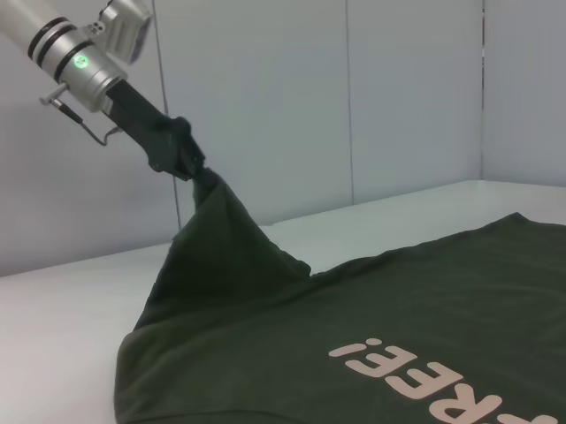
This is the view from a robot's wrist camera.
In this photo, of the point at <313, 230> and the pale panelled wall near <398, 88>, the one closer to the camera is the point at <313, 230>.
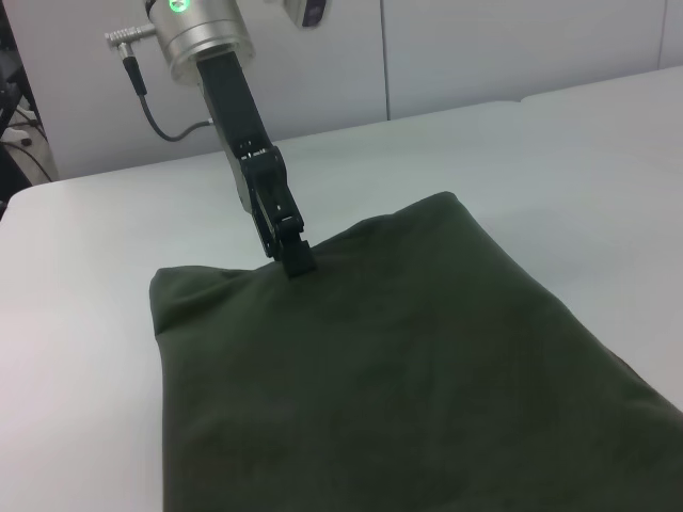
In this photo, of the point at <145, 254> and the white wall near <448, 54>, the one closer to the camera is the point at <145, 254>.
